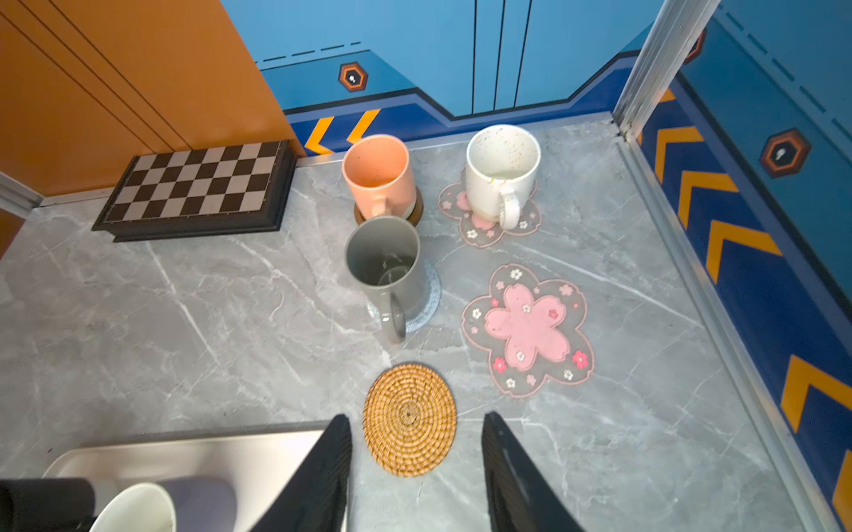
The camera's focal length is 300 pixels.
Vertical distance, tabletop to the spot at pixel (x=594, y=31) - 11.3 cm
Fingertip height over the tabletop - 27.5 cm
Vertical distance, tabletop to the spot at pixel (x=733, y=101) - 9.8 cm
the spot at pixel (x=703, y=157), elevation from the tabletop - 3.3 cm
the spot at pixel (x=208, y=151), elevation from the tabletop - 3.9 cm
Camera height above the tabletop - 38.1 cm
